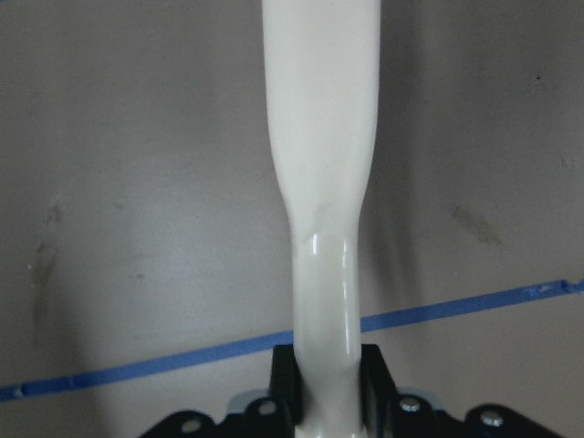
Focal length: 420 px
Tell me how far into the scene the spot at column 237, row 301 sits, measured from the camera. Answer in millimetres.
Depth: 275 millimetres.
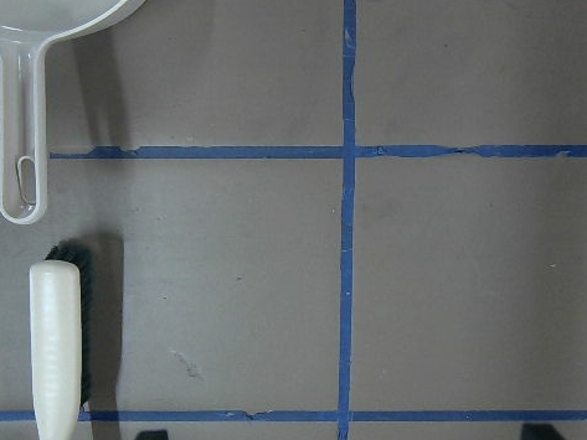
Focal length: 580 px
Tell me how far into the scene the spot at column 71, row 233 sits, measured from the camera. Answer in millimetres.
Depth: 497 millimetres.
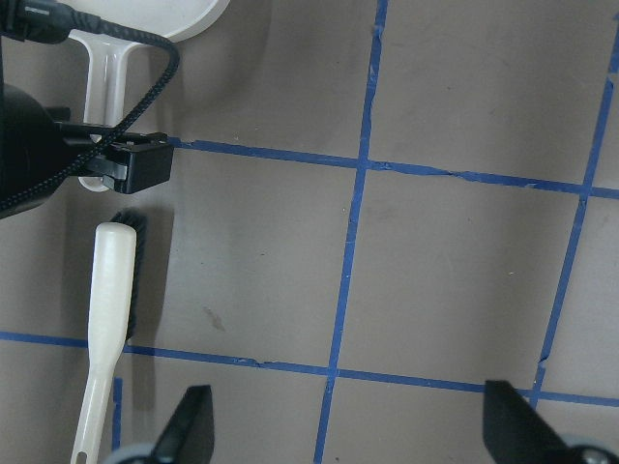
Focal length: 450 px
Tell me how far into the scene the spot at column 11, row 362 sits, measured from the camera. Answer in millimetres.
Depth: 518 millimetres.
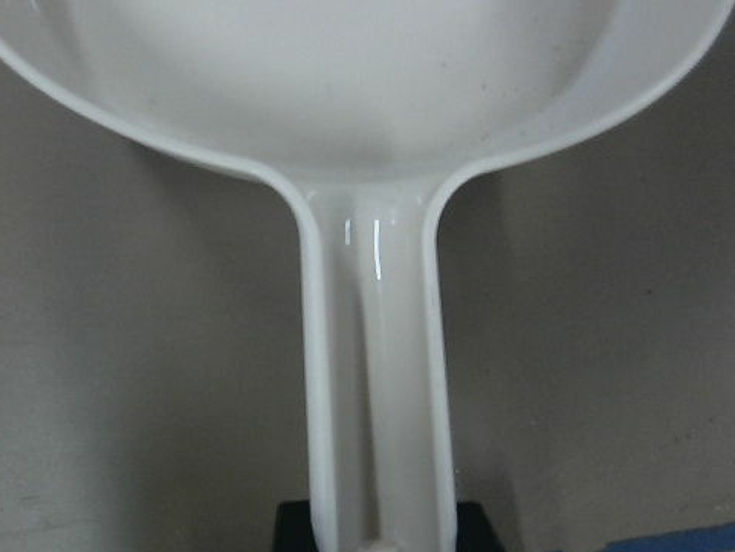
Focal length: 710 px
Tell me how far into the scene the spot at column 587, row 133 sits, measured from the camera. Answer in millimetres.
Depth: 173 millimetres.
